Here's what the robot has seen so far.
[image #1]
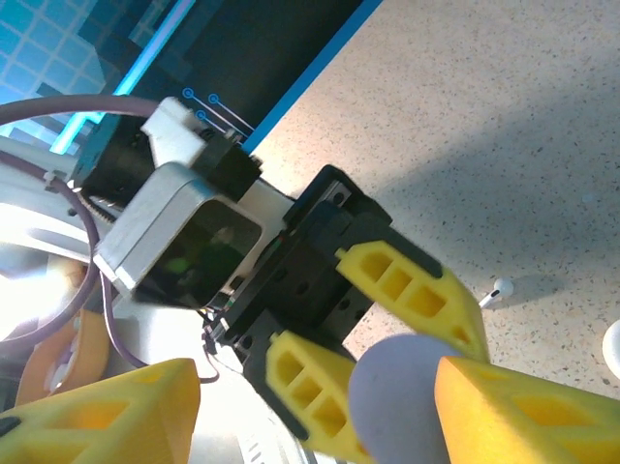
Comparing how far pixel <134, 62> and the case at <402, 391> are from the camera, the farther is pixel <134, 62>.
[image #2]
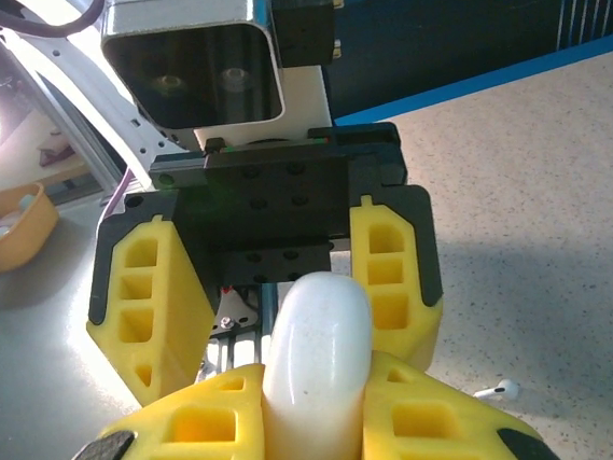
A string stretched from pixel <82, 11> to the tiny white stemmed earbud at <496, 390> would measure 0.41 m.
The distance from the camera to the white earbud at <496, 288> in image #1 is 0.30 m.
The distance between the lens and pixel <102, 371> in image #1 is 0.70 m.
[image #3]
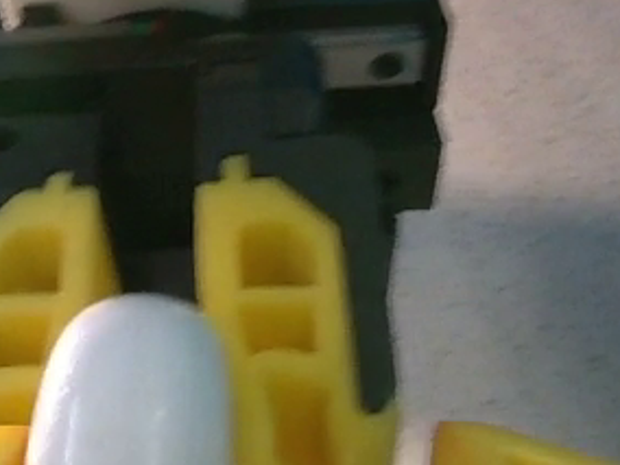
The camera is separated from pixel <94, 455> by 0.08 m.
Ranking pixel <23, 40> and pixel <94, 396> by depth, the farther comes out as pixel <23, 40>.
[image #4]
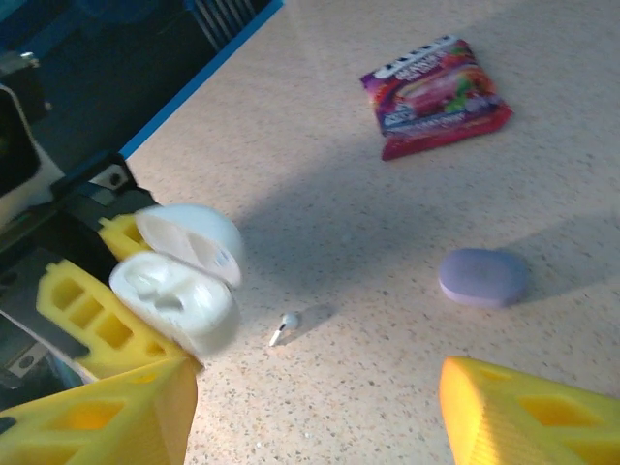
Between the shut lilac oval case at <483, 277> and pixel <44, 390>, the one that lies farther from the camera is pixel <44, 390>.
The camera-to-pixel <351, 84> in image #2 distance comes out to 0.72 m.
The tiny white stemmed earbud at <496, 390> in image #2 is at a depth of 0.33 m.
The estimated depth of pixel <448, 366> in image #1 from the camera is 0.09 m.
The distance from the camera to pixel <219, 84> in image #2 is 0.11 m.
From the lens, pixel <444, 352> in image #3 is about 0.42 m away.
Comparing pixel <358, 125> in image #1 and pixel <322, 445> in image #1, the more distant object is pixel <358, 125> in image #1.
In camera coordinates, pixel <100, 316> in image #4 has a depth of 0.13 m.
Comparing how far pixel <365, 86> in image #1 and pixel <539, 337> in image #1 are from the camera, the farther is pixel <365, 86> in image #1.
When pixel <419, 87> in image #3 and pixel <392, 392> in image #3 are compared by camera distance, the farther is pixel <419, 87> in image #3.
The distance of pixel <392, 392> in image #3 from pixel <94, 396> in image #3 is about 0.04 m.
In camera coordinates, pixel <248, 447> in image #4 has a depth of 0.30 m.
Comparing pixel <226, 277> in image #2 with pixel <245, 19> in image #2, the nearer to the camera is pixel <245, 19> in image #2.
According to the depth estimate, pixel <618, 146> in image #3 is 0.48 m from the camera.
